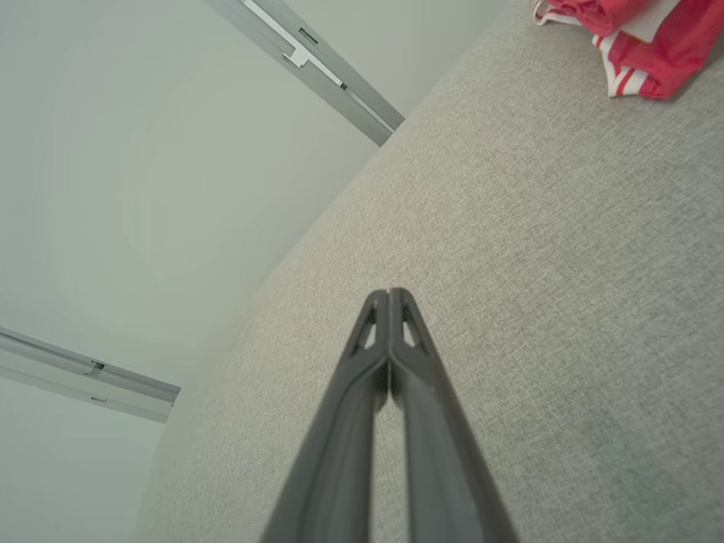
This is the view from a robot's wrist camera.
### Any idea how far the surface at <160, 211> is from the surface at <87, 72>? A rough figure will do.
277 mm.

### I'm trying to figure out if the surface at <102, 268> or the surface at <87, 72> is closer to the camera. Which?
The surface at <87, 72>.

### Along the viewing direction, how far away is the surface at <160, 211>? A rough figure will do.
803 mm.

